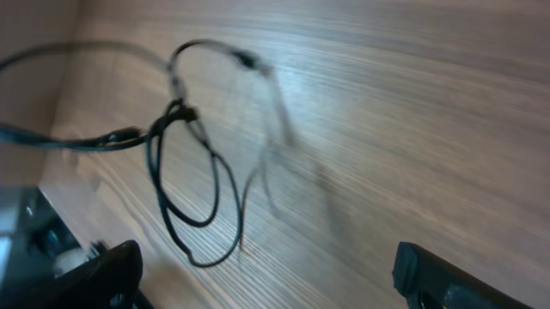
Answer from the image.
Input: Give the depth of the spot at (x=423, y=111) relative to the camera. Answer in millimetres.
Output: I'd estimate 277 millimetres.
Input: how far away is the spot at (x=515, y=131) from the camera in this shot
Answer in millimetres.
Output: Depth: 237 millimetres.
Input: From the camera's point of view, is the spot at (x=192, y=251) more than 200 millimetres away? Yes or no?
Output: Yes
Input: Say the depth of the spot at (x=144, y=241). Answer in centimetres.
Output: Roughly 51.5 centimetres from the viewpoint.
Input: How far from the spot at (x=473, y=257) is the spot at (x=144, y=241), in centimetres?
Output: approx 50.1 centimetres
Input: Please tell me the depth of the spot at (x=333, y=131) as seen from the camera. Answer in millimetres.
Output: It's roughly 327 millimetres from the lens.
